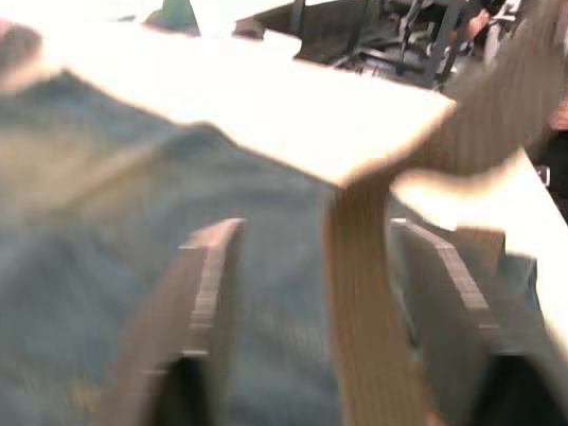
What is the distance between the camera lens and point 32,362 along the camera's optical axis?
0.659 feet

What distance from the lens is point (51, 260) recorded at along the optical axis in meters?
0.249

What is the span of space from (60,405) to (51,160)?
0.678 ft

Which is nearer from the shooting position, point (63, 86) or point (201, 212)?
point (201, 212)

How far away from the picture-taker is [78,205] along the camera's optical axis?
294 millimetres

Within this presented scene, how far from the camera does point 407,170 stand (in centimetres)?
11.8

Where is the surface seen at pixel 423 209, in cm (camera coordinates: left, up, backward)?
(-12.5, 0.3, -37.7)

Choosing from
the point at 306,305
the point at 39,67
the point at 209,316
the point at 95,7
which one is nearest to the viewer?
the point at 209,316

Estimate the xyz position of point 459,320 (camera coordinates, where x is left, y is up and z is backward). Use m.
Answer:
(-0.029, -0.018, -0.069)

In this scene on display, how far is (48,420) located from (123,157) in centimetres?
21.4

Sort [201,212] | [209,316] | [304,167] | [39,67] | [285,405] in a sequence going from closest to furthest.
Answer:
1. [209,316]
2. [285,405]
3. [201,212]
4. [304,167]
5. [39,67]

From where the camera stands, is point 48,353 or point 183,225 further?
point 183,225

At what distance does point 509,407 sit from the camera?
6.3 centimetres

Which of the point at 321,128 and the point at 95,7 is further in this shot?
the point at 95,7

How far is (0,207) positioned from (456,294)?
30.6 centimetres

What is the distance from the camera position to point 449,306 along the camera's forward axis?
0.072 m

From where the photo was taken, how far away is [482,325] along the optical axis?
64 mm

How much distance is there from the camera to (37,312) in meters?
0.222

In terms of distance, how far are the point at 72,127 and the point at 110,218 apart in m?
0.133

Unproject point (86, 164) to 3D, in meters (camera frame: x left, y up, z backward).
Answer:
(0.156, 0.038, -0.332)

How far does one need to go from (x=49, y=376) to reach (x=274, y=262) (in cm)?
14.0

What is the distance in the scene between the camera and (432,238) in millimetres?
86

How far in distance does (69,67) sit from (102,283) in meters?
0.358
